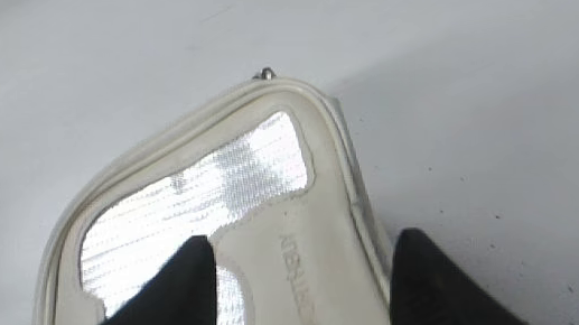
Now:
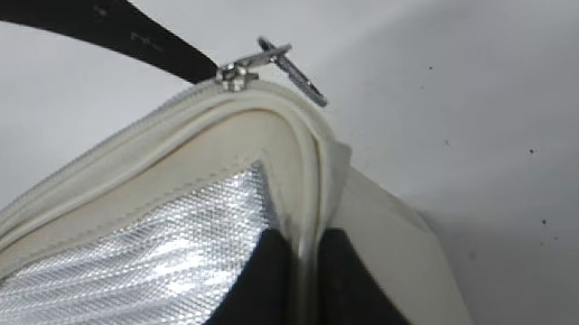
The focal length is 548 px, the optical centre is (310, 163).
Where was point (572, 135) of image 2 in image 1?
[452, 141]
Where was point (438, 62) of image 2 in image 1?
[365, 102]
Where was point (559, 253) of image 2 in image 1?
[449, 213]
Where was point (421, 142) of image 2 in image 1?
[357, 153]
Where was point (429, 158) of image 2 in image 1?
[363, 162]
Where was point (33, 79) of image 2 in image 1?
[34, 128]
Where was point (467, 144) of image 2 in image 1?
[387, 151]
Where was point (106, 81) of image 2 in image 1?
[105, 126]
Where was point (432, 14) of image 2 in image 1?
[359, 72]
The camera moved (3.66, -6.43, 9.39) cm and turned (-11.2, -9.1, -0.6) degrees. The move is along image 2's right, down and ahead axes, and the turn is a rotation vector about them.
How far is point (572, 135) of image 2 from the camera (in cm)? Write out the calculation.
Same point in image 1: (452, 141)
Lens distortion: small
With the camera's turn undone = (452, 141) rotated by (11.2, 9.1, 0.6) degrees = (556, 29)
Shift in y = 29 - 135 = -106 px
Pixels from centre = 29 - 163 = -134 px
Depth = (focal length × move down - pixels from centre × move ahead) / shift = (548 × (-6.43) - (-134) × 9.39) / (-106) = (-3523.64 - (-1258.26)) / (-106) = -2265.38 / (-106) = 21.4 cm
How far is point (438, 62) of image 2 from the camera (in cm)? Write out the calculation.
Same point in image 1: (365, 102)
Lens distortion: small
With the camera's turn undone = (365, 102) rotated by (11.2, 9.1, 0.6) degrees = (461, -13)
Shift in y = -13 - 62 = -75 px
Pixels from centre = -13 - 163 = -176 px
Depth = (focal length × move down - pixels from centre × move ahead) / shift = (548 × (-6.43) - (-176) × 9.39) / (-75) = (-3523.64 - (-1652.64)) / (-75) = -1871 / (-75) = 24.9 cm
